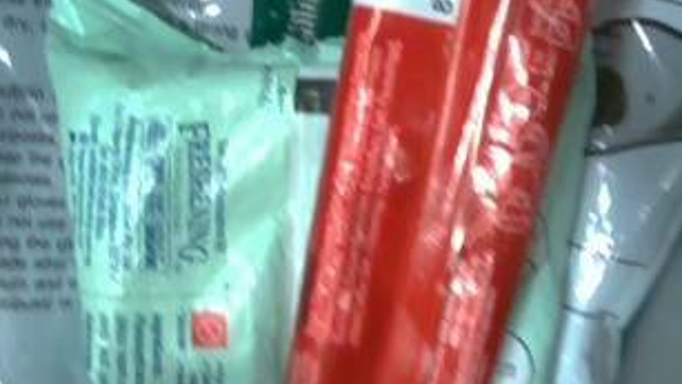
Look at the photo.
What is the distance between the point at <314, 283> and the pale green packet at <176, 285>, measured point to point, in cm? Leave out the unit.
2.2

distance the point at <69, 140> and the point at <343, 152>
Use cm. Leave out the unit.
4.2

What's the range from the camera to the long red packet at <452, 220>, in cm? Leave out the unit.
8.9

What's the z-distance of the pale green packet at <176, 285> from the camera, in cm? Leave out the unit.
10.3

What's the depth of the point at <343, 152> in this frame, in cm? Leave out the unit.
9.0

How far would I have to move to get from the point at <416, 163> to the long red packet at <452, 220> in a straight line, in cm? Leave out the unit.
0.8

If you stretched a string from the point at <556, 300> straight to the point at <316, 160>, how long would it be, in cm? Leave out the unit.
3.9

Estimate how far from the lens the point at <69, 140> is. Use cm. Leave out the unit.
10.7

